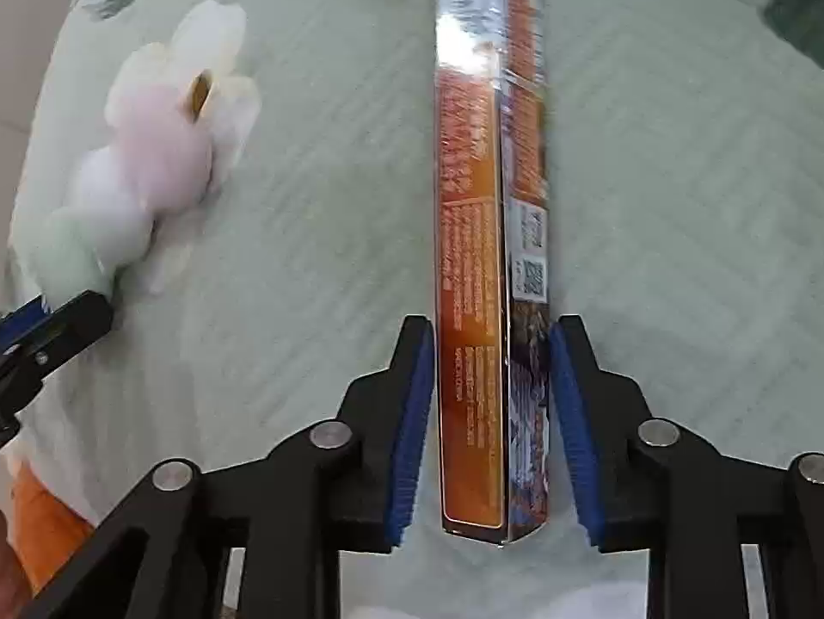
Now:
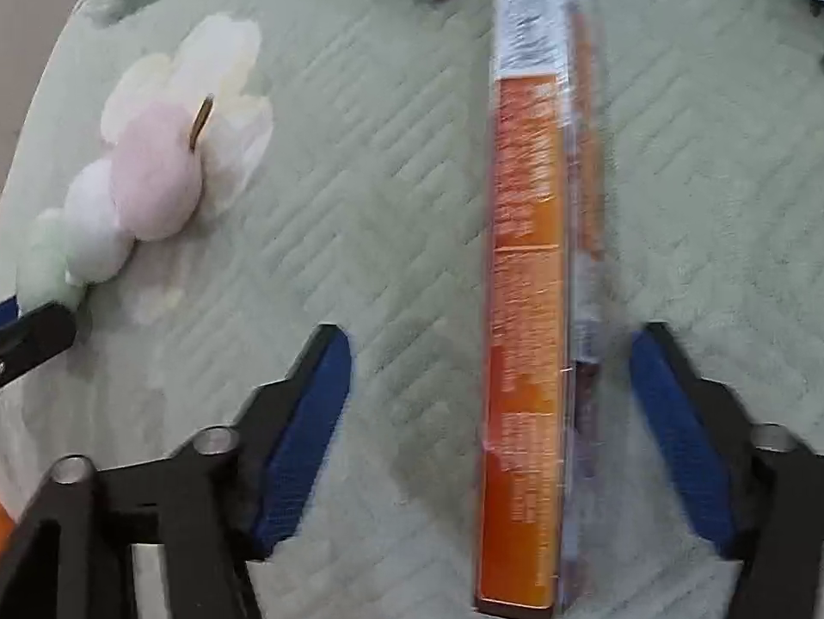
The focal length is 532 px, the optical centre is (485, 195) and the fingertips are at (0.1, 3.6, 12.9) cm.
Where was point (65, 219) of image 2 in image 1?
[79, 213]
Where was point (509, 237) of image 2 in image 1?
[452, 192]
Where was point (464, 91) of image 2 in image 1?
[423, 62]
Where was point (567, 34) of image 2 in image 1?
[502, 4]
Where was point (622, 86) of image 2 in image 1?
[566, 45]
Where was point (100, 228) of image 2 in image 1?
[117, 212]
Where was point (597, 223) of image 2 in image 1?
[539, 174]
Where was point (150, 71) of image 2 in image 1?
[148, 59]
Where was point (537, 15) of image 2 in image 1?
out of view
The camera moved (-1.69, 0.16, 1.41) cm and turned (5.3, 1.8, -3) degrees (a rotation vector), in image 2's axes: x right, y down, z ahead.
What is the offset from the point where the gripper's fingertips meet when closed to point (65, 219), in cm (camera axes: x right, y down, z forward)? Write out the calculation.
Match in image 1: (79, 213)
Lens distortion: too large to triangulate
Depth by eye: about 15.7 cm
Right of the camera: about -16.1 cm
Down from the camera: about 0.9 cm
From the fingertips = (right, down, depth) - fingertips = (-16.1, 0.9, 15.7) - (0.1, 3.6, 12.9) = (-16.2, -2.7, 2.8) cm
Is that point where the fingertips would close? no
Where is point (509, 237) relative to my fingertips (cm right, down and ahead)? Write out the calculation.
Match in image 1: (452, 192)
Lens distortion: small
Corrected for the turn = (452, 192) rotated by (-5.3, -1.8, 3) degrees = (434, 239)
Parallax in x = 434 - 509 = -75 px
Pixels from centre = 434 - 485 = -51 px
Depth = (focal length * move right - pixels from centre * move ahead) / parallax = (532 * (-1.69) - (-51) * 1.41) / (-75) = (-899.08 - (-71.91)) / (-75) = -827.17 / (-75) = 11.0 cm
Right of the camera = (x - centre x) * depth / focal length = (509 - 485) * 11.0 / 532 = 0.5 cm
Down from the camera = (y - centre y) * depth / focal length = (237 - 195) * 11.0 / 532 = 0.9 cm
From the fingertips = (right, down, depth) - fingertips = (0.5, 0.9, 11.0) - (0.1, 3.6, 12.9) = (0.4, -2.7, -1.9) cm
Is that point where the fingertips would close? no
